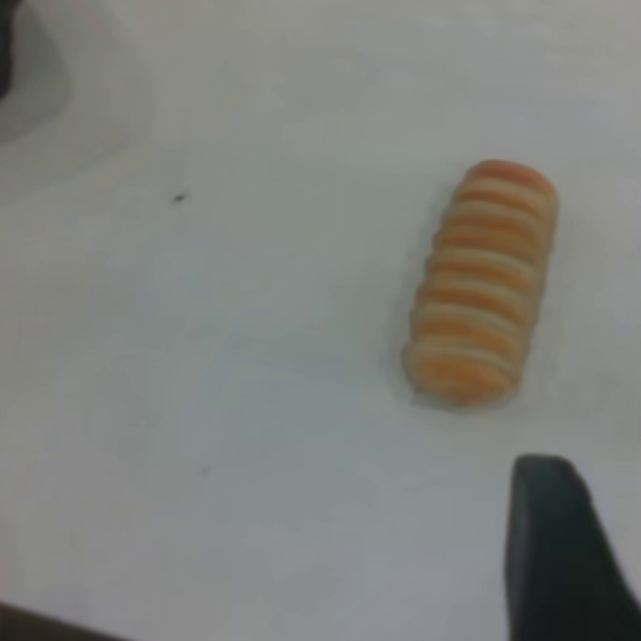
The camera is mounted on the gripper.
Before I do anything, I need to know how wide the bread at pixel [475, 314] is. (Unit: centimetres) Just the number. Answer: 6.0
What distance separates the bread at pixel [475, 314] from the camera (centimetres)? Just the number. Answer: 43.6
